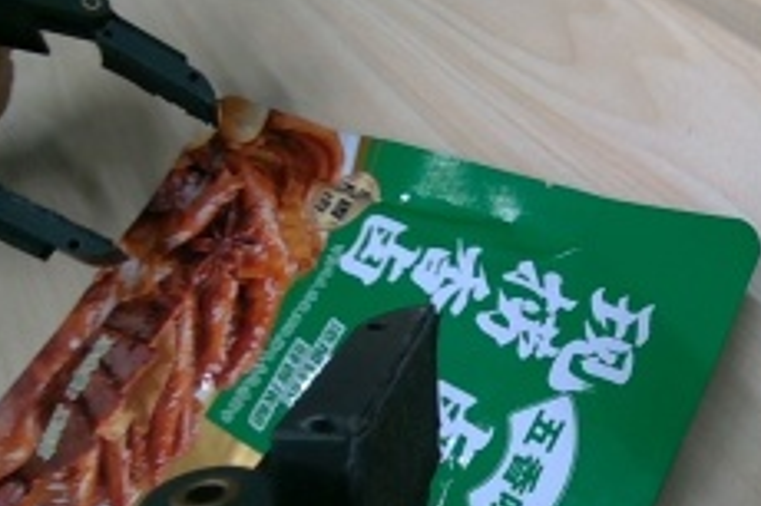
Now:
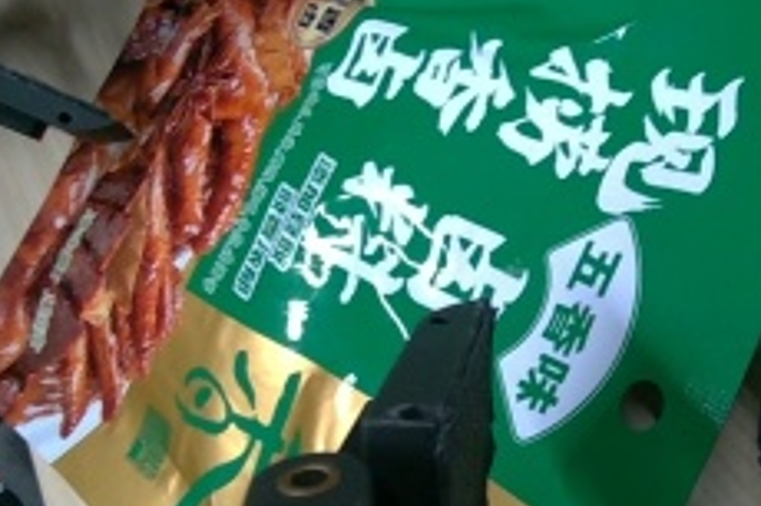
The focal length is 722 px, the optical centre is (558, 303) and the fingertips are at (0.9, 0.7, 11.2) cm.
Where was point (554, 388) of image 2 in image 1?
out of view
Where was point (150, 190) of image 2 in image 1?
[178, 331]
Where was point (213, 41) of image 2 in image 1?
[239, 209]
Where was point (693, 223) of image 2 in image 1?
[616, 405]
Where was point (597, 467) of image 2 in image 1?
out of view
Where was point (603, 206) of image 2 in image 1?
[553, 385]
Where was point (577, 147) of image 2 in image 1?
[535, 336]
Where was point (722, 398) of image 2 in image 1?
out of view
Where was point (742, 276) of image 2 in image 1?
[649, 446]
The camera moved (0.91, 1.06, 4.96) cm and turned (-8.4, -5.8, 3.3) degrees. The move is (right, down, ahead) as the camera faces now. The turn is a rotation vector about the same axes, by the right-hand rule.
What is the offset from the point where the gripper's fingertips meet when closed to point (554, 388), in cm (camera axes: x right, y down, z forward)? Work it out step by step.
Same point in image 1: out of view, so can't triangulate
Depth by eye ≈ 12.3 cm
Right of the camera = (x − centre x) × depth / focal length = (554 − 558) × 12.3 / 722 = -0.1 cm
Down from the camera = (y − centre y) × depth / focal length = (388 − 303) × 12.3 / 722 = 1.4 cm
Offset = (right, down, depth) − fingertips = (-0.1, 1.4, 12.3) − (0.9, 0.7, 11.2) = (-1.0, 0.7, 1.1) cm
Between the fingers? maybe
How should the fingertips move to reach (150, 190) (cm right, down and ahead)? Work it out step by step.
Same point in image 1: (178, 331)
Lens distortion: small
Corrected for the turn = (178, 331) rotated by (8.4, 5.8, -3.3) degrees = (265, 245)
Parallax in x = 265 − 150 = 115 px
Pixels from centre = 265 − 558 = -293 px
Depth = (focal length × move right − pixels from centre × move ahead) / parallax = (722 × 0.91 − (-293) × 4.96) / 115 = (657.02 − (-1453.28)) / 115 = 2110.3 / 115 = 18.4 cm
Right of the camera = (x − centre x) × depth / focal length = (150 − 558) × 18.4 / 722 = -10.4 cm
Down from the camera = (y − centre y) × depth / focal length = (190 − 303) × 18.4 / 722 = -2.9 cm
Offset = (right, down, depth) − fingertips = (-10.4, -2.9, 18.4) − (0.9, 0.7, 11.2) = (-11.3, -3.6, 7.2) cm
Between the fingers? no
